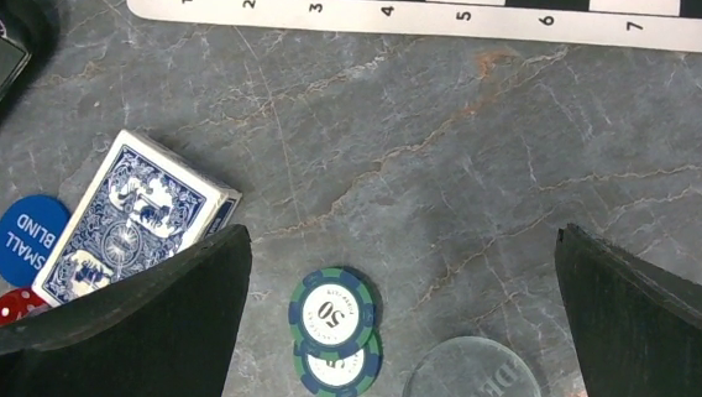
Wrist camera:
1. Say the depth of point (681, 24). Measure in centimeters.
20.8 centimeters
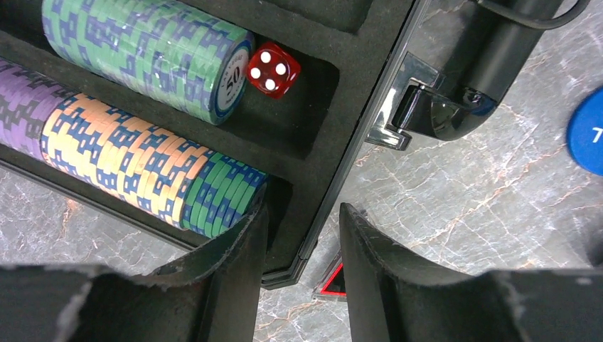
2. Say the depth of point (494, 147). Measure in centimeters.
16.4 centimeters
